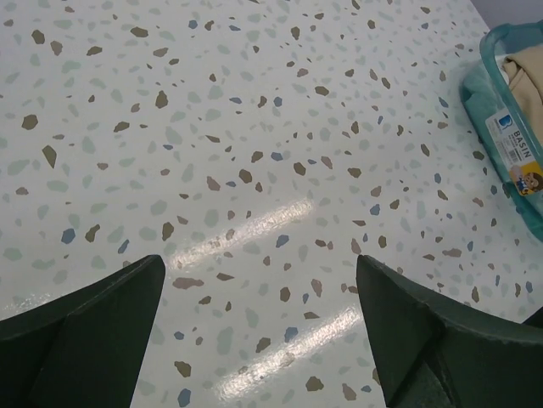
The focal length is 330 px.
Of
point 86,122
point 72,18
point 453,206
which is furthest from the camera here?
point 453,206

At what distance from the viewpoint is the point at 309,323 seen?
365 mm

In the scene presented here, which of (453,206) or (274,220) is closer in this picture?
(274,220)

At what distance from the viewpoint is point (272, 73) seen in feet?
1.491

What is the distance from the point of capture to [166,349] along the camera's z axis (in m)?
0.322

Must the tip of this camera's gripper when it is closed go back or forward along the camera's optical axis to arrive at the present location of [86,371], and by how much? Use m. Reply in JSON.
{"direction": "back", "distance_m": 0.062}

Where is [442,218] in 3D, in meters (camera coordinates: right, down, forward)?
(0.229, 0.017, 0.455)

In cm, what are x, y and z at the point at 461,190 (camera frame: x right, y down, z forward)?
(27.0, -2.3, 48.0)

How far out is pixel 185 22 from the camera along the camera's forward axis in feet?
1.452

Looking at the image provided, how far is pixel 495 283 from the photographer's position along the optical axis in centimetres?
44.6

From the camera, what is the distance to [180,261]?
35.0 centimetres

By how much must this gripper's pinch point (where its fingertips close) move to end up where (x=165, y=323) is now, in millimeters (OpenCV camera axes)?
(-104, 92, 180)

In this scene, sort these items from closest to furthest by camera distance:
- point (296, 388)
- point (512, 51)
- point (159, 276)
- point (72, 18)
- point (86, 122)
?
point (159, 276) → point (296, 388) → point (86, 122) → point (72, 18) → point (512, 51)

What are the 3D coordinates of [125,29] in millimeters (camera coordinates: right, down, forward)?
(-192, -226, 417)

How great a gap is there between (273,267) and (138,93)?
261 mm

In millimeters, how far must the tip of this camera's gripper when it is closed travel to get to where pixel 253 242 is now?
230

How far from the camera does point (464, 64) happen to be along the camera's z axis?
56.6 centimetres

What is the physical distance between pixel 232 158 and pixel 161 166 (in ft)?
0.272

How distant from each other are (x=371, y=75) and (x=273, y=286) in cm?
35.0

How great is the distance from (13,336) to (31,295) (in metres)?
0.306

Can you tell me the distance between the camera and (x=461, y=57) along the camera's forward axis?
0.570 m

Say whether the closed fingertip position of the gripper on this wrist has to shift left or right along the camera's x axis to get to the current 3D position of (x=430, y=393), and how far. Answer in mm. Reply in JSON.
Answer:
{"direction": "right", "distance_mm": 46}

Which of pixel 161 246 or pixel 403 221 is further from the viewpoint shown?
pixel 403 221

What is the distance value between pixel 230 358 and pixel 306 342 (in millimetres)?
83

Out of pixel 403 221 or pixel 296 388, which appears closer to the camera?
pixel 296 388

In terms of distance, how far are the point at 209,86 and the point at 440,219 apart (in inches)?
14.07

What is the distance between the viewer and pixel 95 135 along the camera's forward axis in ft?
1.202
